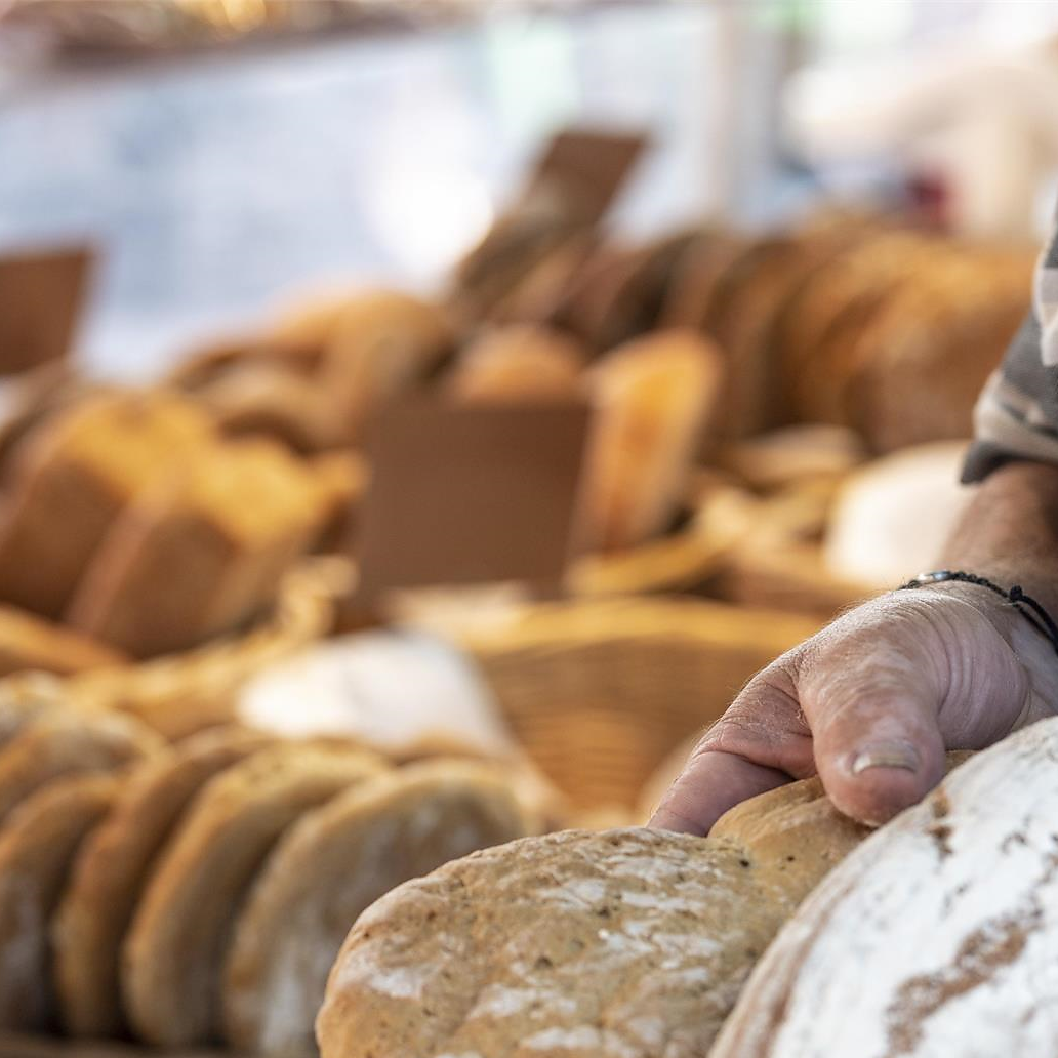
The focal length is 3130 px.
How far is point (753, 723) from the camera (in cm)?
94.2
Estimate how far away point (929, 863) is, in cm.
81.1
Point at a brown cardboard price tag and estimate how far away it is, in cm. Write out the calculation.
Position in the image: (470, 494)
Edge pixels: (355, 543), (585, 443)
Size in the image = sqrt((585 - 355)^2 + (543 - 443)^2) = 251 px
True size: about 13.8 cm
Distance = focal length * true size / size in the image = 3130 * 13.8 / 251 = 172.1 cm
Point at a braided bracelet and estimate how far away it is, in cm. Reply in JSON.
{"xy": [1024, 611], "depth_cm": 101.2}
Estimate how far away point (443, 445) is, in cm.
170.7
